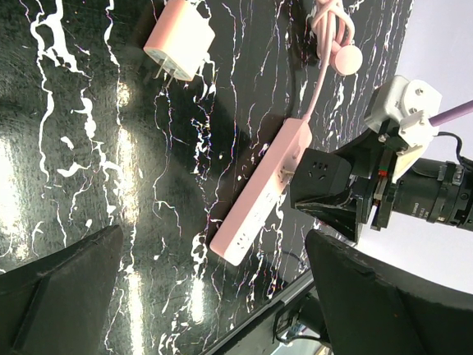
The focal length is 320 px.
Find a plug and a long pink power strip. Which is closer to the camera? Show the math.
Plug: pixel (180, 40), depth ≈ 23.4 cm
Long pink power strip: pixel (244, 222), depth ≈ 37.6 cm
Comparison: 23.4 < 37.6
Answer: plug
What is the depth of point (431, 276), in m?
0.785
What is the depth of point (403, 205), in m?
0.297
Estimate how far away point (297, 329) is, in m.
0.710
